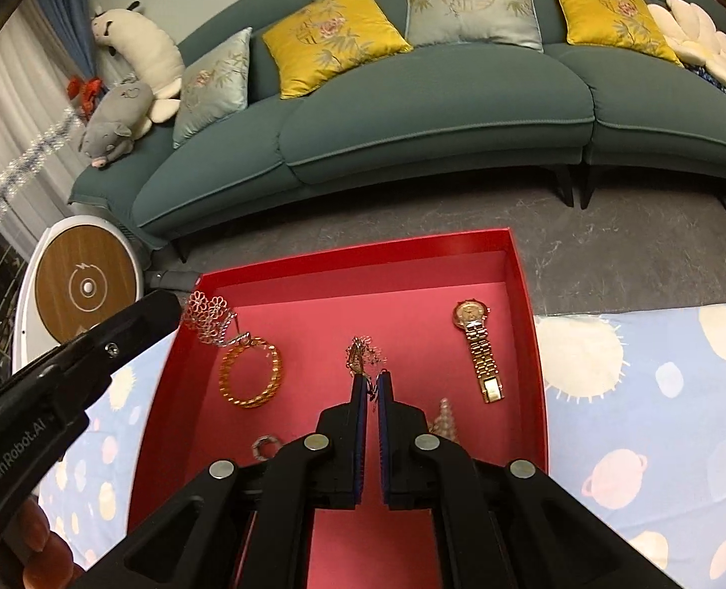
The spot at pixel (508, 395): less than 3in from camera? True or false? False.
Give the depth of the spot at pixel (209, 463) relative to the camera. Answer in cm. 18.6cm.
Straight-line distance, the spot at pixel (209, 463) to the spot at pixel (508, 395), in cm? 21.3cm.
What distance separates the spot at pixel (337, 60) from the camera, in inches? 28.1in.
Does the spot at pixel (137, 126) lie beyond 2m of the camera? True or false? False.
